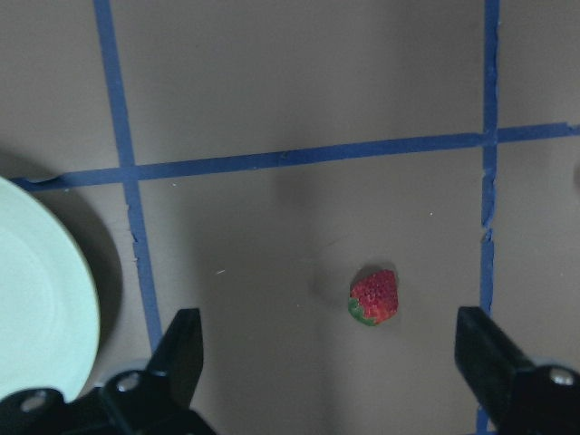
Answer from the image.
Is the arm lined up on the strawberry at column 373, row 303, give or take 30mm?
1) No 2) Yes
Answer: 1)
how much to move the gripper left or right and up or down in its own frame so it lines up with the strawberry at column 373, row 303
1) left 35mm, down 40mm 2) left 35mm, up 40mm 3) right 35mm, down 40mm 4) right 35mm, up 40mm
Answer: 3)
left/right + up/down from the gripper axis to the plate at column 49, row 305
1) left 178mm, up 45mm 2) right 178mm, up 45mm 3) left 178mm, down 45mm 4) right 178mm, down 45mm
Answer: 3)
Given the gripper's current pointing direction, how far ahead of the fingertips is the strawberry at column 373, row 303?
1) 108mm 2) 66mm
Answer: 1)
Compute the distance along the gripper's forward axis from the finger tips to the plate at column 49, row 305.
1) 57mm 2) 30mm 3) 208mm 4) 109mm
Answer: 4)
